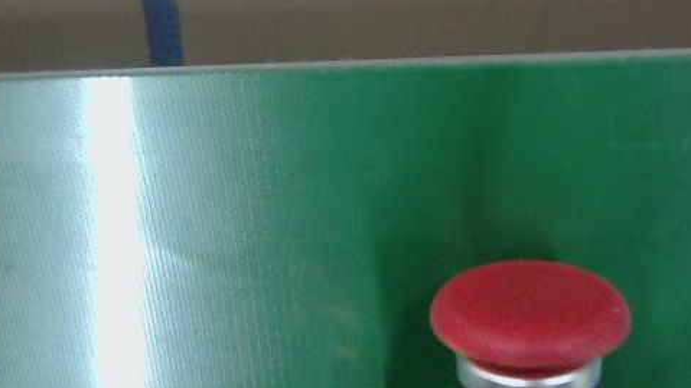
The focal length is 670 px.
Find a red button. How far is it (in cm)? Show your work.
Location: (525, 319)
Opposite edges: (430, 318), (629, 318)
Size in pixels = 629 - 430 = 199 px
True size: about 3.8 cm
Distance = focal length * true size / size in pixels = 670 * 3.8 / 199 = 12.8 cm
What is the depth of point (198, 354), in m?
0.152
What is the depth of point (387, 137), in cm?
14.0
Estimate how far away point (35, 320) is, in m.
0.149
